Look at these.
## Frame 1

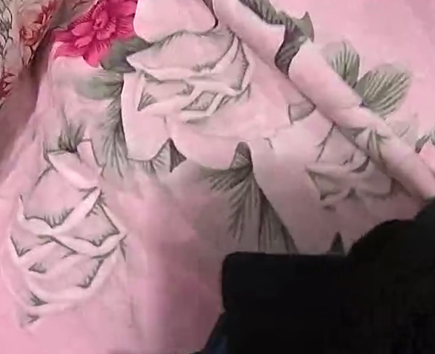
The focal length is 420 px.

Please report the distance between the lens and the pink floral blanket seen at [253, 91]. That's 0.178m.
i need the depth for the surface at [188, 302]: Around 0.135m.
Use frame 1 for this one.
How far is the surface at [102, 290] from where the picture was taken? It's 0.140m away.
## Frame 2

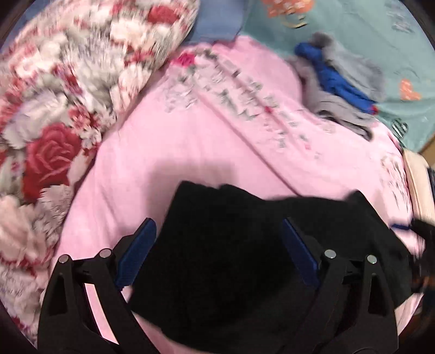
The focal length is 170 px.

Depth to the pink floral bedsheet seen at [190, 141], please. Estimated at 0.203m.
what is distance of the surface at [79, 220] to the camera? 0.129m or so.
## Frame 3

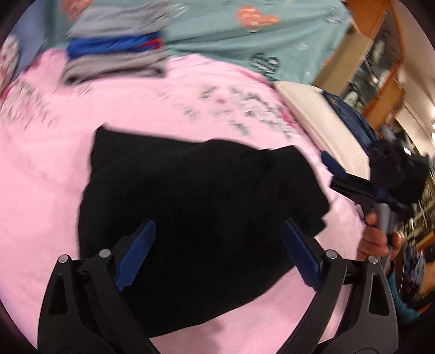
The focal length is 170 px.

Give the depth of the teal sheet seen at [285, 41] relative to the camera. It's roughly 0.486m from the lens.
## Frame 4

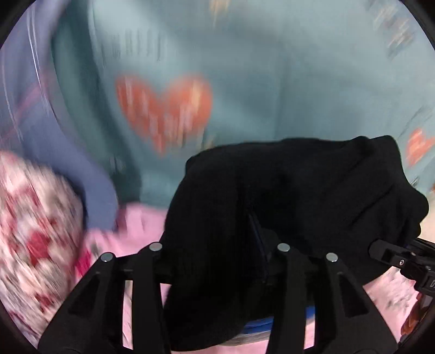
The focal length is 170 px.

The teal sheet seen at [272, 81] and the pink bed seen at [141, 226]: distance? Just about 0.302m.
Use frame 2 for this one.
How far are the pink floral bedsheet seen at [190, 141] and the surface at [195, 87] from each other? That's roughly 0.109m.
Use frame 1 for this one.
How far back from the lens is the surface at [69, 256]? 0.148m or so.
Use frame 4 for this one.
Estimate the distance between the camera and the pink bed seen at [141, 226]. The camera is 0.270m from the pink bed seen at [141, 226].
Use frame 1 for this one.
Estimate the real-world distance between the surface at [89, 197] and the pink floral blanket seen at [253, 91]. I get 0.082m.
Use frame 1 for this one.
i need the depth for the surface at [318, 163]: Approximately 0.157m.
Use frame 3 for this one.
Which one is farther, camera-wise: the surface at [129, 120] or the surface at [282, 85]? Farther: the surface at [282, 85]
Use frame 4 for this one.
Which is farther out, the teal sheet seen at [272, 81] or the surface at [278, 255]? The teal sheet seen at [272, 81] is more distant.
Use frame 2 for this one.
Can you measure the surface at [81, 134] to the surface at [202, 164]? About 0.142m apart.
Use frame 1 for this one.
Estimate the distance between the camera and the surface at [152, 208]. 0.153m, roughly.
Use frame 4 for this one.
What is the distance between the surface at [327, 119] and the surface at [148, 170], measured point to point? Around 0.331m, point to point.
